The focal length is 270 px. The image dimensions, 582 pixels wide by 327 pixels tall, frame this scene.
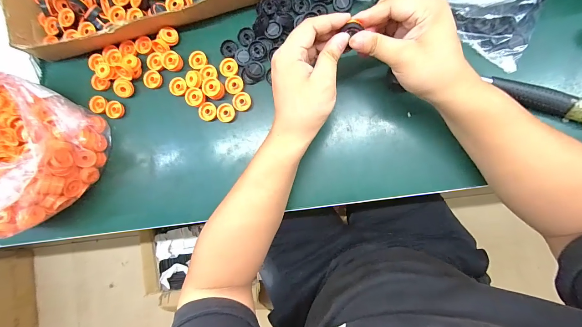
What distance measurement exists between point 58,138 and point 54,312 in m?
1.424

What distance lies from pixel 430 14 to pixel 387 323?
0.315 metres

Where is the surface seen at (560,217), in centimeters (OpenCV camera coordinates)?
(27.8, 5.6, 28.0)

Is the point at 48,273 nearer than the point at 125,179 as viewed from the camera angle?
No

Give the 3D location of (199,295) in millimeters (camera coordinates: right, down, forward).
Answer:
(-110, 158, 325)

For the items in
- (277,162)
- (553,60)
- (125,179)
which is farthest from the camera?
(125,179)

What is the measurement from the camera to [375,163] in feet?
1.194

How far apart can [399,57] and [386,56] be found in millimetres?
12

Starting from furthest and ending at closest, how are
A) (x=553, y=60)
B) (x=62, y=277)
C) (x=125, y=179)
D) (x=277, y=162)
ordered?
1. (x=62, y=277)
2. (x=125, y=179)
3. (x=553, y=60)
4. (x=277, y=162)

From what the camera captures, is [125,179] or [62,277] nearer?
[125,179]

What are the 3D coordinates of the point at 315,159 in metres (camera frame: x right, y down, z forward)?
(0.033, -0.006, 0.371)

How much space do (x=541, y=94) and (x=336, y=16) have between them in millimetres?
261

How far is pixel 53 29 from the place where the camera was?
16.09 inches

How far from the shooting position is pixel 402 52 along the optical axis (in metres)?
0.260

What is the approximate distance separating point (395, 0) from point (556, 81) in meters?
0.244

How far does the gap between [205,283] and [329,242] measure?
25.9cm

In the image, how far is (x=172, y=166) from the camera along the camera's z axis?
40.2 cm

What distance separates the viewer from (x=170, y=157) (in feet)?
1.329

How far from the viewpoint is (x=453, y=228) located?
1.606ft

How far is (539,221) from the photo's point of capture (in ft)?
0.986

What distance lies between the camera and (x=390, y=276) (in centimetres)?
36.7

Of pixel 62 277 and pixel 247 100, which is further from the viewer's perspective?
pixel 62 277

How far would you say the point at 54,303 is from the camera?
128.6 cm
